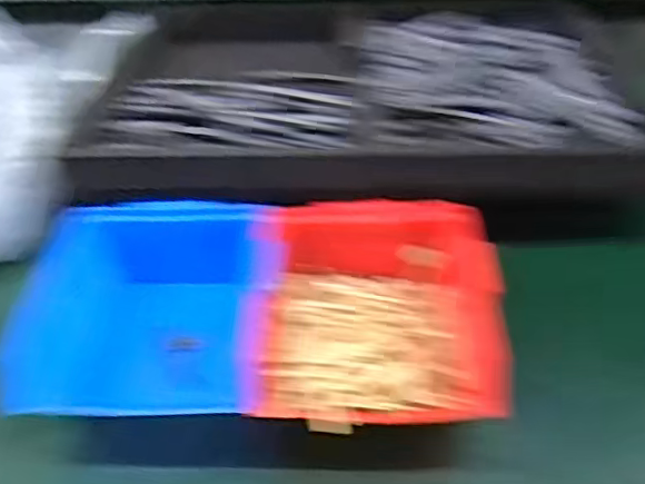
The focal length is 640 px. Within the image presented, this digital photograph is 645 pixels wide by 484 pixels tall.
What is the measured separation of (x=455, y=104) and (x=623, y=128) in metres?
0.117

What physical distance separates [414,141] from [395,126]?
20 millimetres

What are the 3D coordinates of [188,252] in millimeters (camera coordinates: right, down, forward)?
(-81, 6, 388)

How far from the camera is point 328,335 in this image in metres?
0.361

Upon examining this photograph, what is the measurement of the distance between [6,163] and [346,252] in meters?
0.251

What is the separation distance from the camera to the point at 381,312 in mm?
380

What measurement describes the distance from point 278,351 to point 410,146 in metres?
0.183

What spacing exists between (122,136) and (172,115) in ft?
0.147

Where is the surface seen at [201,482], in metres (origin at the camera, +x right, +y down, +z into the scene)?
(-0.066, 0.131, 0.348)

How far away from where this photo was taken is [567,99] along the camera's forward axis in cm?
48.3

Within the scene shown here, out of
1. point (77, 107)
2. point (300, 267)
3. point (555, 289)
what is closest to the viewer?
point (300, 267)

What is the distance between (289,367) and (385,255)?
102 millimetres

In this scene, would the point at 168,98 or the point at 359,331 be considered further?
the point at 168,98

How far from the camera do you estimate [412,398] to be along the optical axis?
33.5 centimetres

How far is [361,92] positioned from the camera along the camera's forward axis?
500mm

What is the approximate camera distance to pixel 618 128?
0.449 m

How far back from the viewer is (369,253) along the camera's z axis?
0.401m

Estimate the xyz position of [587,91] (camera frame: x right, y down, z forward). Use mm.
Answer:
(205, -116, 499)

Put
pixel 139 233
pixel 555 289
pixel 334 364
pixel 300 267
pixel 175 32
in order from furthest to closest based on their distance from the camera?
pixel 555 289, pixel 175 32, pixel 300 267, pixel 139 233, pixel 334 364

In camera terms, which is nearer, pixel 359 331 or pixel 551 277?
pixel 359 331

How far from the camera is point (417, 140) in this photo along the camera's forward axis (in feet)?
1.479

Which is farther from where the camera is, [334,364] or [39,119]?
[39,119]

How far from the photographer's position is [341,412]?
1.057 feet
